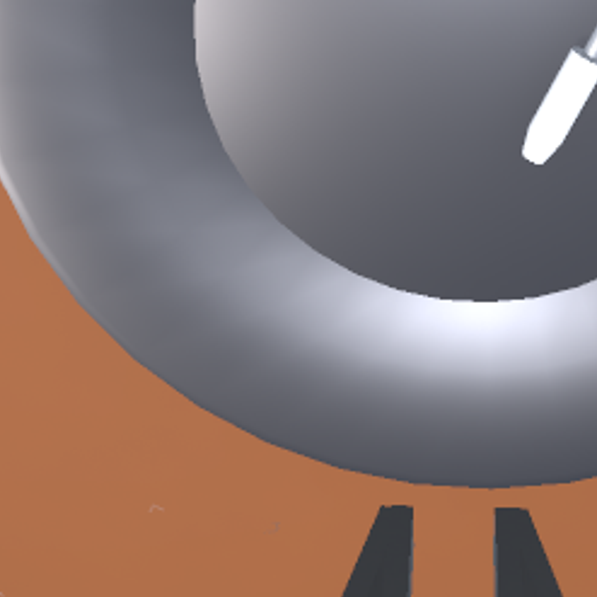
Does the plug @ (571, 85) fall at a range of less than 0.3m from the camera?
Yes.
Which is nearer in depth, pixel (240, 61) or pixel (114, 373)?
Pixel (240, 61).
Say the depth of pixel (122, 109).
0.28m.
